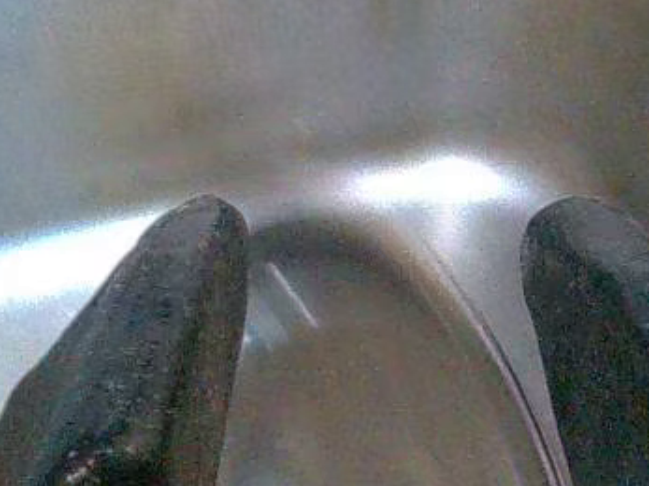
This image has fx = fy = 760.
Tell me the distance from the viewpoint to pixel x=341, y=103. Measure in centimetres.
30.9

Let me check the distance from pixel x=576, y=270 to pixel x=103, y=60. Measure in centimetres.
22.1

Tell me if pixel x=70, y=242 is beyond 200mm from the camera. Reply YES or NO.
YES

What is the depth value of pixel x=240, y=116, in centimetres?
29.7

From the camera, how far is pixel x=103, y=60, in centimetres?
26.3

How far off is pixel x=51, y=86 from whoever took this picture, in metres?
0.263

